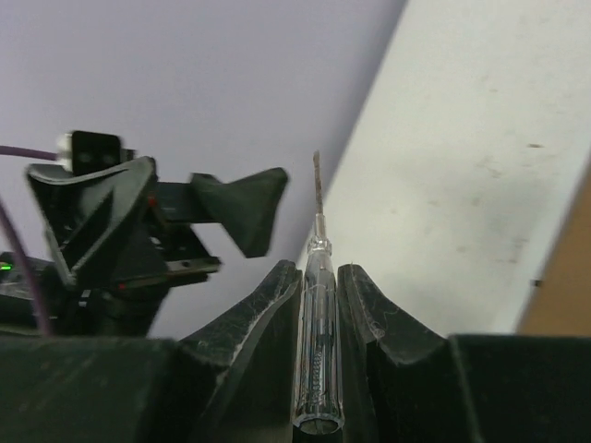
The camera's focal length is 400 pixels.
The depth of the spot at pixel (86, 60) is 60.5 cm.
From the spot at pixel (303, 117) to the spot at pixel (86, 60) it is 33.9 cm.
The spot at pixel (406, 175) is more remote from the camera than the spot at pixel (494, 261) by 16.9 cm.
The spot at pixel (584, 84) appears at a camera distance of 29.6 cm.
